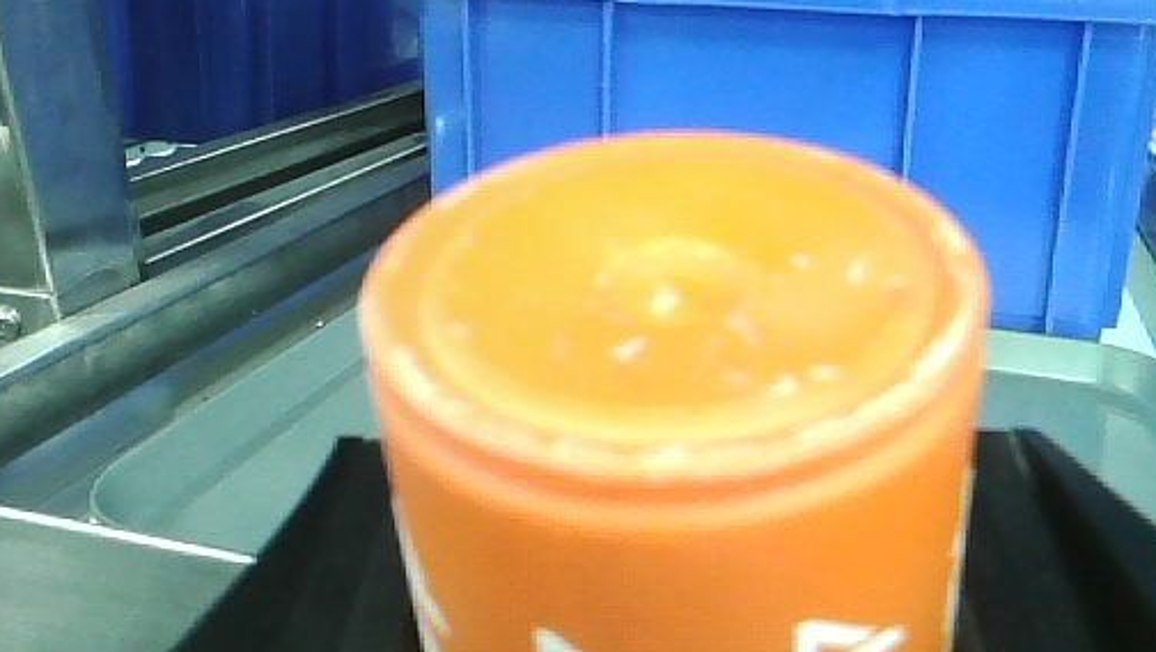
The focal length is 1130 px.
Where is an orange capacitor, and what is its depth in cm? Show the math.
Position in the image: (675, 377)
Edges: (386, 459), (971, 459)
Size in pixels = 971 - 386 = 585 px
True size ≈ 4.2 cm
Distance = focal length · true size / size in pixels = 1130 · 4.2 / 585 = 8.1 cm
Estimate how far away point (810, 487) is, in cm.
7.0
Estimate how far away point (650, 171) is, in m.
0.096
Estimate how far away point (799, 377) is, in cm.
7.5
